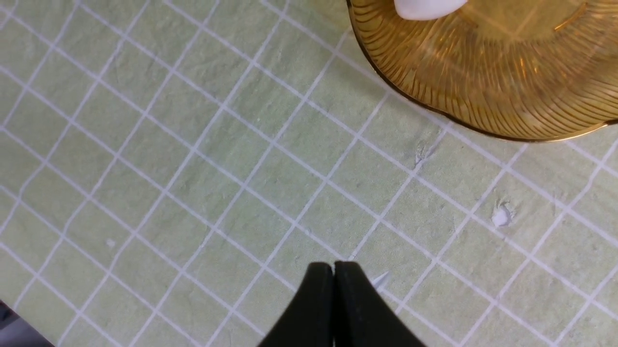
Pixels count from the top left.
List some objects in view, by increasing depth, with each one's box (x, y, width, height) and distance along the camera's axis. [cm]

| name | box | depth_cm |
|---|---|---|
| amber glass bowl | [347, 0, 271, 142] | 30.0 |
| white object | [492, 204, 21, 23] | 30.3 |

